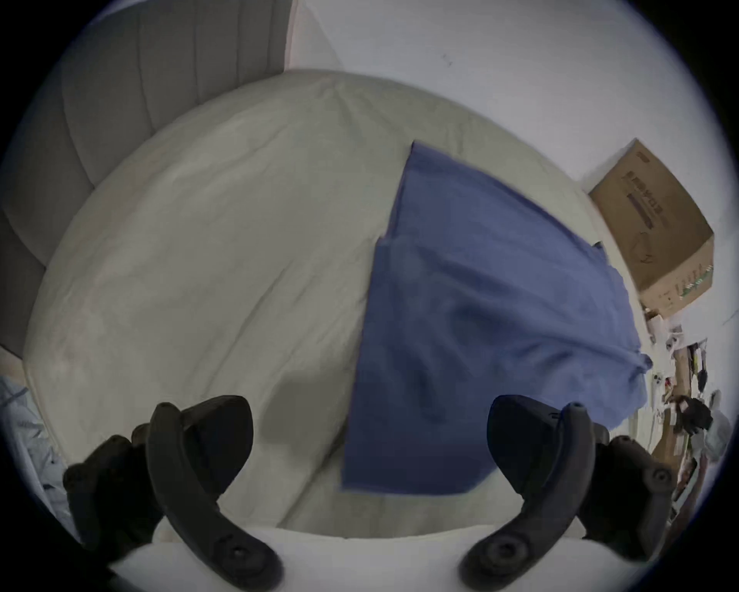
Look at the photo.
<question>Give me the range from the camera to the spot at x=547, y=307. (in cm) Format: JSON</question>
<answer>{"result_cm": 17.0}</answer>
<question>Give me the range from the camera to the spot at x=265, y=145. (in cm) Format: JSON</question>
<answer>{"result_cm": 19.2}</answer>
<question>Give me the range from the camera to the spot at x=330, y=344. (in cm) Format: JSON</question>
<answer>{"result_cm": 11.6}</answer>
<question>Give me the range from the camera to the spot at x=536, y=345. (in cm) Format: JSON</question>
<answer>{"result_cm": 14.6}</answer>
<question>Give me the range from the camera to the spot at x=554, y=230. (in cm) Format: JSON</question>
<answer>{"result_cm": 25.5}</answer>
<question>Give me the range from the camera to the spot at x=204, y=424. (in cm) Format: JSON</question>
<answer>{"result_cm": 4.6}</answer>
